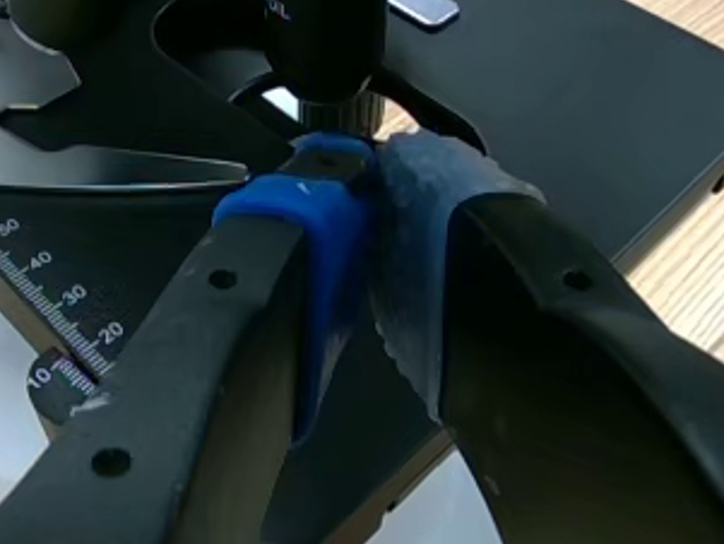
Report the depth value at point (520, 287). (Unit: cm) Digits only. 9.6
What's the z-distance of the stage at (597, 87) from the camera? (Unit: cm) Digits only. 18.6
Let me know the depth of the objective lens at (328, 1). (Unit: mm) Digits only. 151
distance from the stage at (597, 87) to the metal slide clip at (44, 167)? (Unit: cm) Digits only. 10.6
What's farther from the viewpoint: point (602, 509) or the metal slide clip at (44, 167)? metal slide clip at (44, 167)
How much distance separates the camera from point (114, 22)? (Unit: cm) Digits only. 16.1
